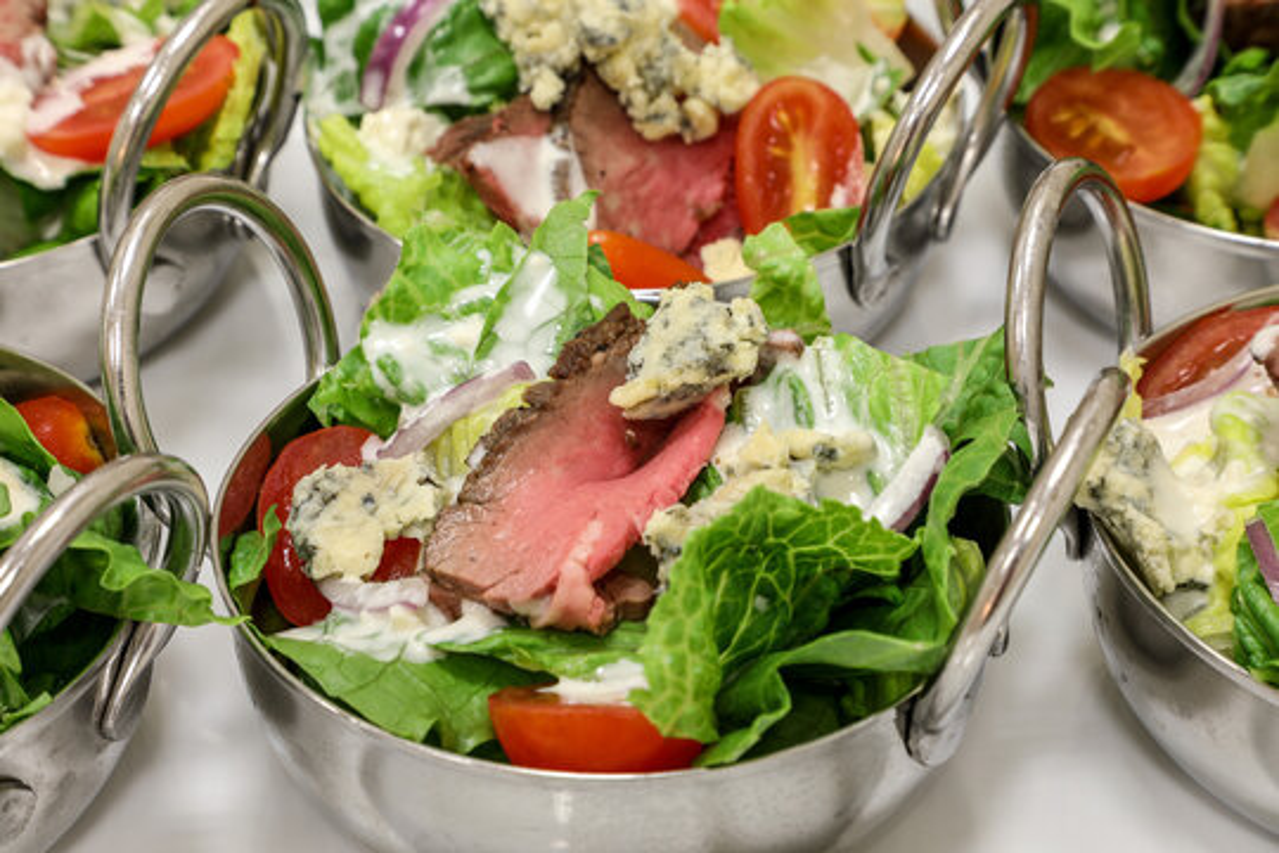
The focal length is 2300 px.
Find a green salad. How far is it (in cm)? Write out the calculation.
Position in the image: (626, 517)
Endpoints: (242, 510), (1024, 489)
Span in pixels = √((1024 − 242)² + (510 − 489)²) = 782 px
Actual span ≈ 11.4 cm
Distance = focal length × actual span ÷ span in pixels = 2300 × 11.4 ÷ 782 = 33.5 cm
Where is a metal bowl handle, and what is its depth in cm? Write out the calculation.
Position in the image: (1010, 572)
Endpoints: (915, 757), (1114, 368)
Span in pixels = √((1114 − 915)² + (757 − 368)²) = 437 px
Actual span ≈ 5.6 cm
Distance = focal length × actual span ÷ span in pixels = 2300 × 5.6 ÷ 437 = 29.5 cm
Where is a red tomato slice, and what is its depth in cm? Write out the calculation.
Position in the image: (581, 735)
Endpoints: (489, 714), (695, 757)
Span in pixels = √((695 − 489)² + (757 − 714)²) = 210 px
Actual span ≈ 2.8 cm
Distance = focal length × actual span ÷ span in pixels = 2300 × 2.8 ÷ 210 = 30.7 cm
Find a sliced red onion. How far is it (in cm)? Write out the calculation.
Position in the image: (451, 411)
Endpoints: (375, 456), (526, 363)
Span in pixels = √((526 − 375)² + (456 − 363)²) = 177 px
Actual span ≈ 2.7 cm
Distance = focal length × actual span ÷ span in pixels = 2300 × 2.7 ÷ 177 = 35.1 cm
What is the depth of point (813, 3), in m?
0.456
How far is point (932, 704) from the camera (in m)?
0.304
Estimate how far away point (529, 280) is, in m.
0.368
